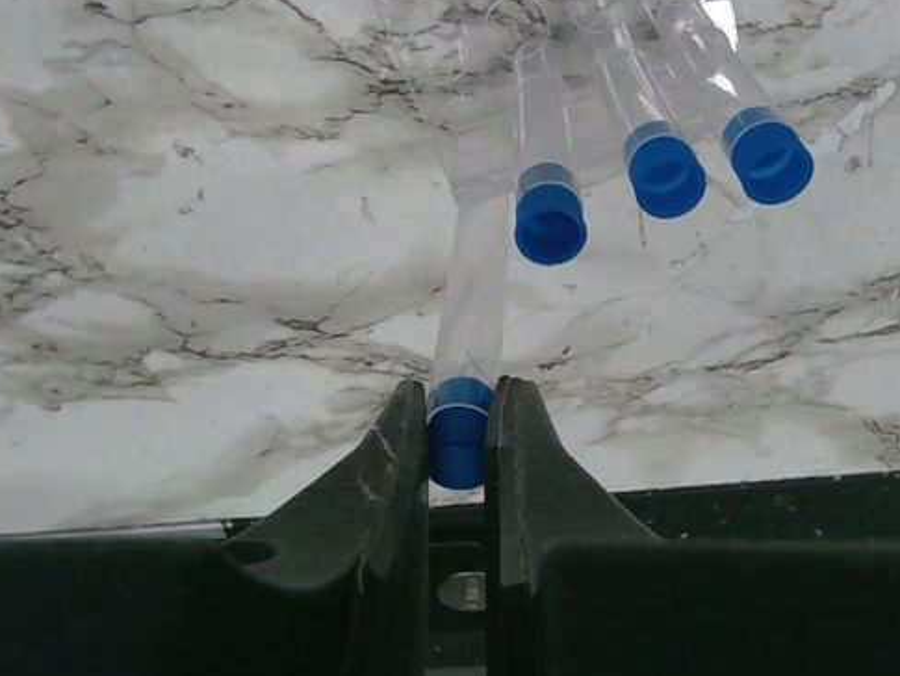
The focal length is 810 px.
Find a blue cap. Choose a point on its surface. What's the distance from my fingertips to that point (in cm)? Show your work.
Where the fingertips would meet: at (471, 397), depth ≈ 14.9 cm
Blue cap: at (767, 155), depth ≈ 14.2 cm
Forward = object depth - fingertip depth = 14.2 - 14.9 = -0.7 cm
Right of the fingertips ≈ 5.3 cm
Down from the fingertips ≈ -4.4 cm
Distance = sqrt(forward^2 + right^2 + down^2) = sqrt((-0.7)^2 + 5.3^2 + (-4.4)^2) = 6.9 cm
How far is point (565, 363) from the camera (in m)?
0.286
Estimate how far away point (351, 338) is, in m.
0.276
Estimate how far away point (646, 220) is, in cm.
25.0
